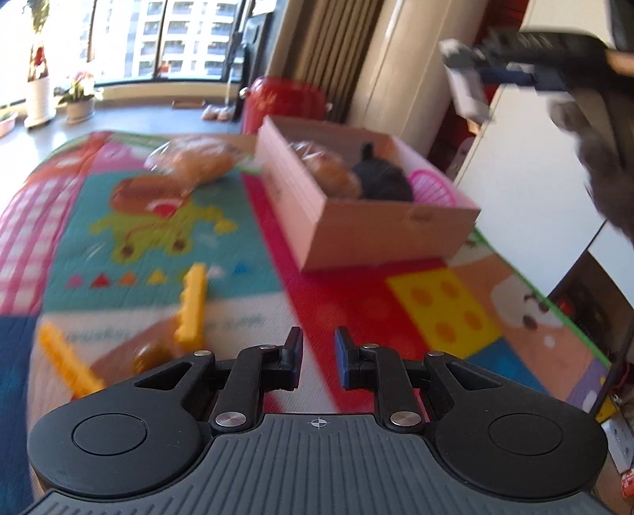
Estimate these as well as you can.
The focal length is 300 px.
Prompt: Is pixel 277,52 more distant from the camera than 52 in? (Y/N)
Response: N

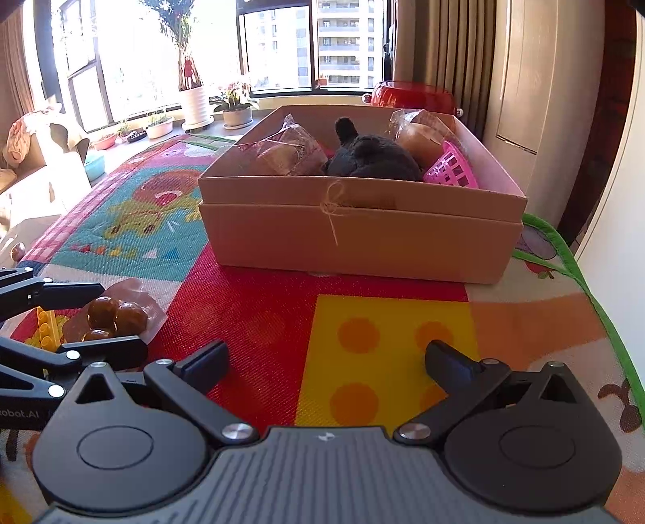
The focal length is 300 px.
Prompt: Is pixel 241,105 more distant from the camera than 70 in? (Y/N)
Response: Y

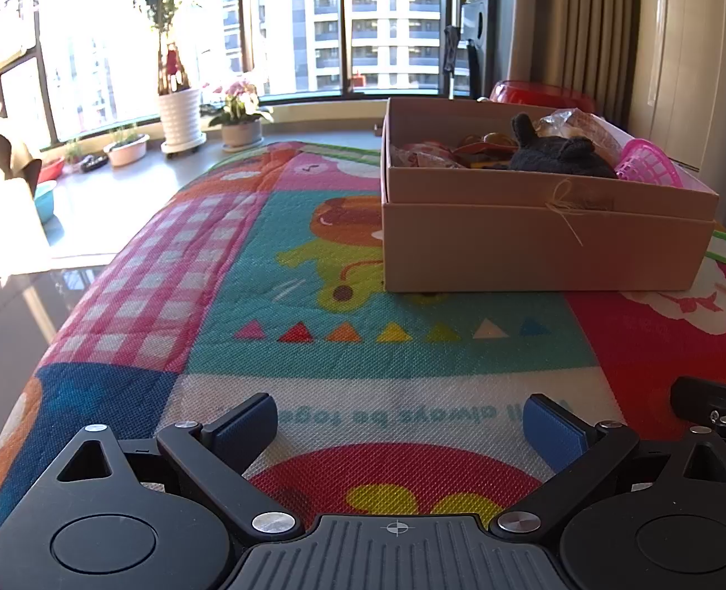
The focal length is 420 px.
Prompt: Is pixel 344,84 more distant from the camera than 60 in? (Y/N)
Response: Y

